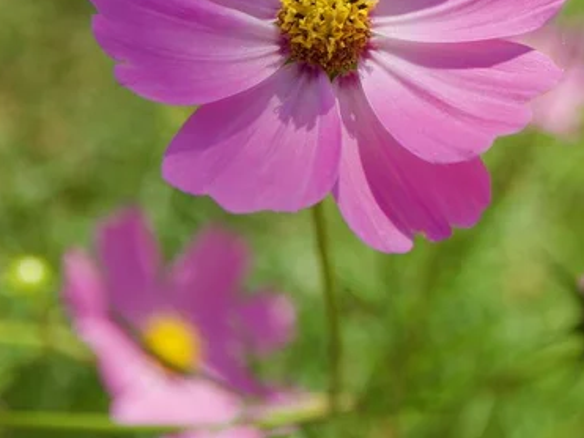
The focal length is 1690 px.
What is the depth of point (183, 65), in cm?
24.4
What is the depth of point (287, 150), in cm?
24.1
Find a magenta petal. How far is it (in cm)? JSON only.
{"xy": [175, 37], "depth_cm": 24.8}
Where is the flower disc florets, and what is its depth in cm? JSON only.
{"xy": [325, 18], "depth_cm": 26.2}
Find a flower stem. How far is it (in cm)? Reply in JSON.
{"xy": [329, 304], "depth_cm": 25.5}
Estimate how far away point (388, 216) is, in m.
0.24
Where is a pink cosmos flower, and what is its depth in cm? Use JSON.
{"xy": [328, 13], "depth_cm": 26.2}
